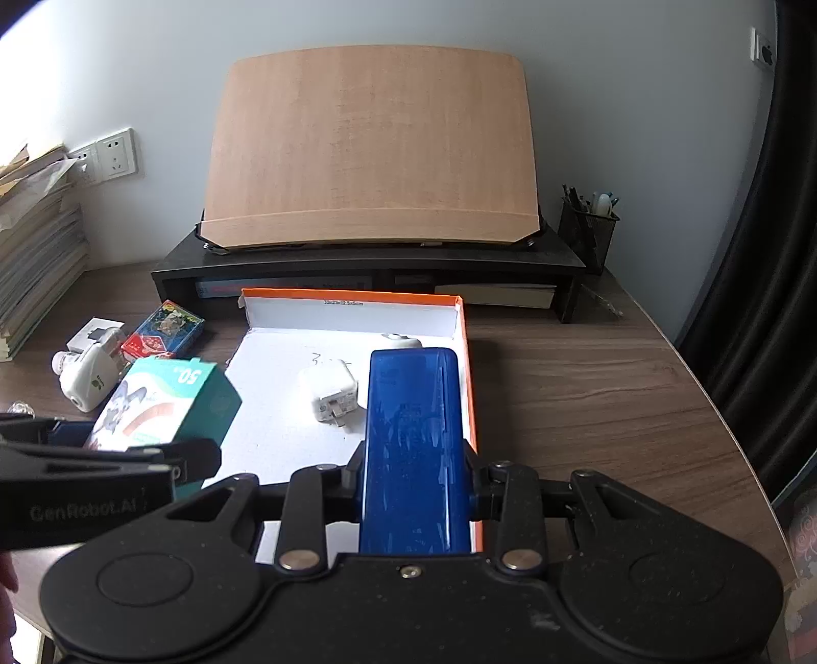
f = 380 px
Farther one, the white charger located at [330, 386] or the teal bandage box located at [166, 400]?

white charger

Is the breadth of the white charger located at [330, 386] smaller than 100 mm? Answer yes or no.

Yes

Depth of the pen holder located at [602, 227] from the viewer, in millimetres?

479

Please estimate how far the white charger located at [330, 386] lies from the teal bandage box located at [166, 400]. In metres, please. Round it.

0.15

